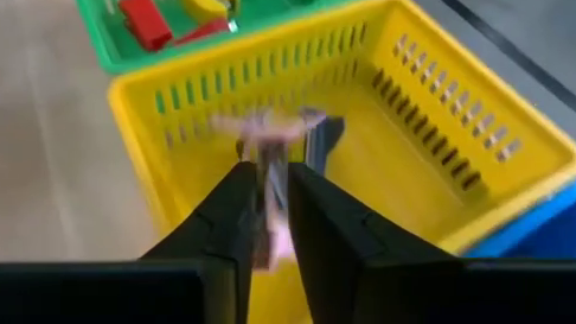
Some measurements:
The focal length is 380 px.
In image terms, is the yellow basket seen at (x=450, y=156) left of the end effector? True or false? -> false
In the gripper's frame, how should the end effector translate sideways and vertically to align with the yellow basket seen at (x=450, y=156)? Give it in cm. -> Move the gripper 9.3 cm to the right and 3.0 cm down.
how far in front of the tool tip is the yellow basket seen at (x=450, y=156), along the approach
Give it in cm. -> About 7.1 cm along the axis.
